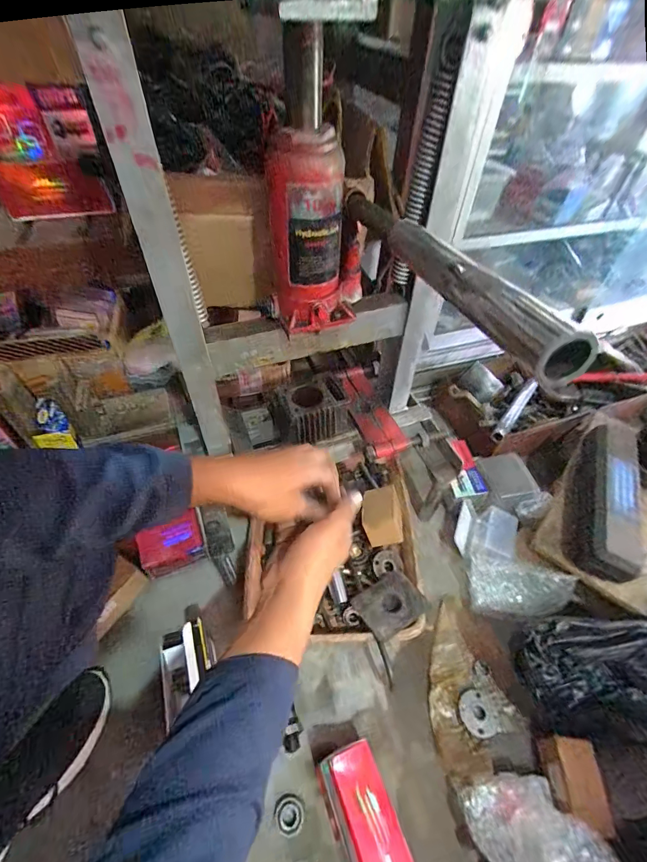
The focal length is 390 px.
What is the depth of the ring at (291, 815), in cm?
47.8
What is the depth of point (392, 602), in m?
0.583
